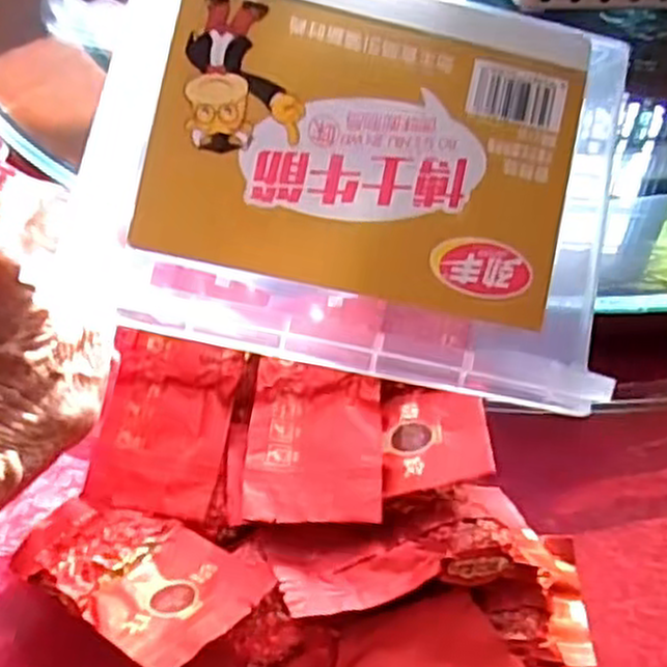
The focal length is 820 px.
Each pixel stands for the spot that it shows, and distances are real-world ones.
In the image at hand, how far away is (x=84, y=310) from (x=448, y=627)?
0.183m

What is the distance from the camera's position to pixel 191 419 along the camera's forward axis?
367mm

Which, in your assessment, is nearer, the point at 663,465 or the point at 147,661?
the point at 147,661

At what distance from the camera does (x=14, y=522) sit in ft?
1.224

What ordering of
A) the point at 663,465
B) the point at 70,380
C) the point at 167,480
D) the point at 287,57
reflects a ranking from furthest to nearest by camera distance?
1. the point at 663,465
2. the point at 167,480
3. the point at 70,380
4. the point at 287,57

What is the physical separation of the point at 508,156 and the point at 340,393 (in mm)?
132

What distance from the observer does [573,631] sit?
1.057ft

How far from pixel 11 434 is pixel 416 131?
168 mm

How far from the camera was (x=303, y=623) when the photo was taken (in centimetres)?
30.6

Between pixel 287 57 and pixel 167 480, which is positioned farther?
pixel 167 480

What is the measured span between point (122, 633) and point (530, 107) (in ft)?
0.769

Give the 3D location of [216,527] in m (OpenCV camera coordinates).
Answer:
(-0.050, 0.083, 0.350)

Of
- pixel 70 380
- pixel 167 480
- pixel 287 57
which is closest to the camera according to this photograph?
pixel 287 57

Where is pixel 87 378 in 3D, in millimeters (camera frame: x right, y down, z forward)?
(-88, 16, 292)

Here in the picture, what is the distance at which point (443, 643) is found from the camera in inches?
12.36

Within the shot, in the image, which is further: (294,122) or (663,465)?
(663,465)

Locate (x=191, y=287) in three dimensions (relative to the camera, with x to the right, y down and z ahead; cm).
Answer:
(-6.7, -2.1, 38.4)

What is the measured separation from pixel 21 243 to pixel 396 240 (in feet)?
0.436

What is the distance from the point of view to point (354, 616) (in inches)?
12.38

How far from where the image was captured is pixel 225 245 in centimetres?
26.0

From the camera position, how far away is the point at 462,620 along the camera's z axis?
31.7 centimetres

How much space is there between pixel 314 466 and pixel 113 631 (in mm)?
100

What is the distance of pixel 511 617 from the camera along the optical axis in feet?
1.053
